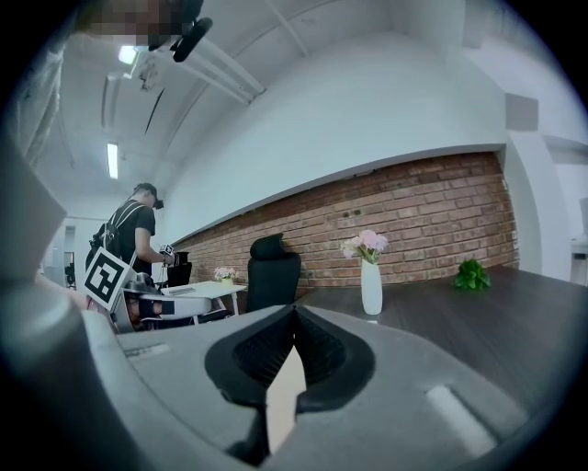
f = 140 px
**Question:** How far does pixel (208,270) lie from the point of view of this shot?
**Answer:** It's 170.1 centimetres away.

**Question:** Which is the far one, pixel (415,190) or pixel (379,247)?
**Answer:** My answer is pixel (415,190).

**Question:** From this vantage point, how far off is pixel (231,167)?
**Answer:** About 127.6 centimetres.

